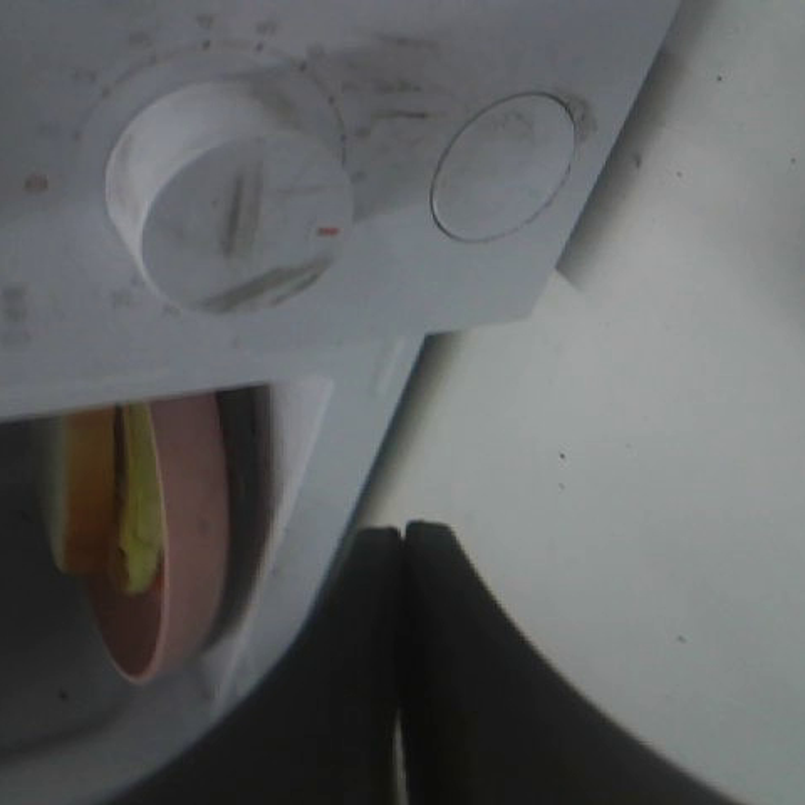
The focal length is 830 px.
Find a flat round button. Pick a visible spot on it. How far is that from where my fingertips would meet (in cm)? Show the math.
Where the fingertips would meet: pixel (398, 586), depth ≈ 12.0 cm
Flat round button: pixel (502, 165), depth ≈ 17.6 cm
Forward = object depth − fingertip depth = 17.6 − 12.0 = 5.6 cm
Right of the fingertips ≈ 2.2 cm
Down from the fingertips ≈ -7.4 cm
Total distance = √(forward² + right² + down²) = √(5.6² + 2.2² + (-7.4)²) = 9.5 cm
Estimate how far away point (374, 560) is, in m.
0.103
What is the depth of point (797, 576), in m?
0.182
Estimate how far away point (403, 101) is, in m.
0.153
